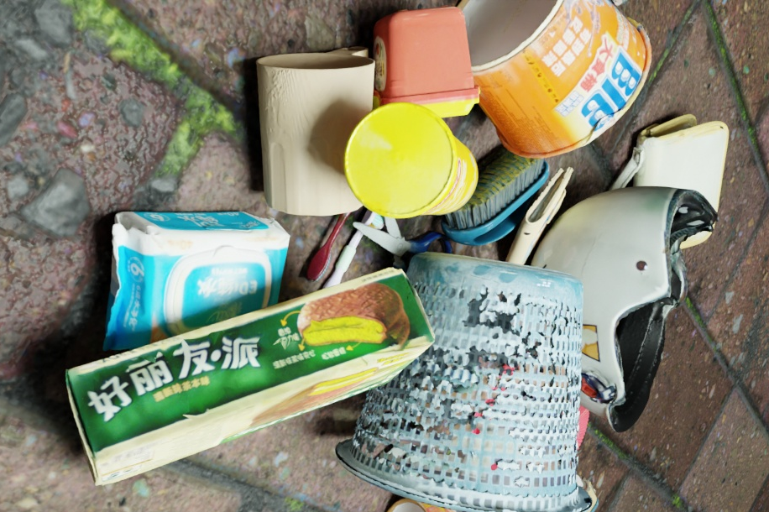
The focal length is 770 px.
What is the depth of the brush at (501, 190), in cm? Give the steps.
Edges: (525, 158), (463, 244)
True size across the line of sight ≈ 10.3 cm
Size in the image = √((525 - 463)² + (244 - 158)²) = 106 px
Depth = focal length · true size / size in the image = 770 · 10.3 / 106 = 74.8 cm
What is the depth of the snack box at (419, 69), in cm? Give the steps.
Edges: (443, 7), (442, 118)
True size across the line of sight ≈ 8.7 cm
Size in the image = √((443 - 442)² + (118 - 7)²) = 111 px
Depth = focal length · true size / size in the image = 770 · 8.7 / 111 = 60.4 cm
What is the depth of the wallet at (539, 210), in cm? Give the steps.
Edges: (570, 167), (509, 262)
True size across the line of sight ≈ 11.7 cm
Size in the image = √((570 - 509)² + (262 - 167)²) = 113 px
Depth = focal length · true size / size in the image = 770 · 11.7 / 113 = 79.7 cm
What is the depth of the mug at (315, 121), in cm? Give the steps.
Edges: (318, 52), (317, 216)
True size across the line of sight ≈ 12.4 cm
Size in the image = √((318 - 317)² + (216 - 52)²) = 164 px
Depth = focal length · true size / size in the image = 770 · 12.4 / 164 = 58.2 cm
